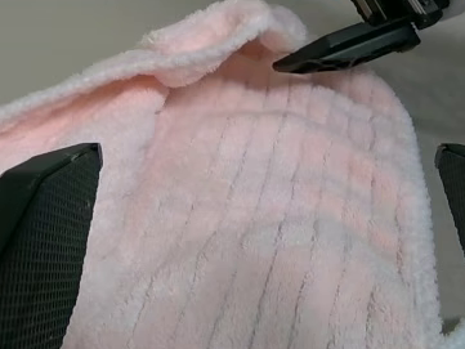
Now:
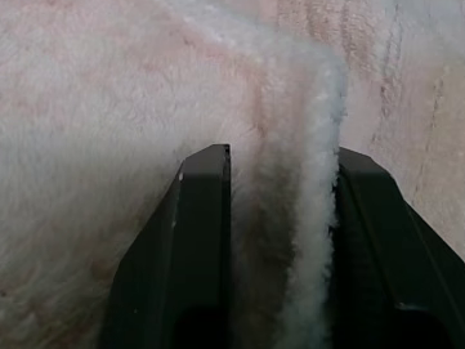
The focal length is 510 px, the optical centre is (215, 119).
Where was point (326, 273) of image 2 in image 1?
out of view
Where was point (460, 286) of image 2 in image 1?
on the gripper
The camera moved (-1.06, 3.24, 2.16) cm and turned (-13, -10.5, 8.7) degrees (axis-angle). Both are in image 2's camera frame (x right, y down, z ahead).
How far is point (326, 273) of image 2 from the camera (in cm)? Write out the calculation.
Match in image 1: out of view, so can't triangulate
Depth by eye ≈ 7.4 cm
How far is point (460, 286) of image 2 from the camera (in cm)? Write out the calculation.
Match in image 1: it moves with the camera, so can't triangulate
Depth by eye ≈ 6.5 cm
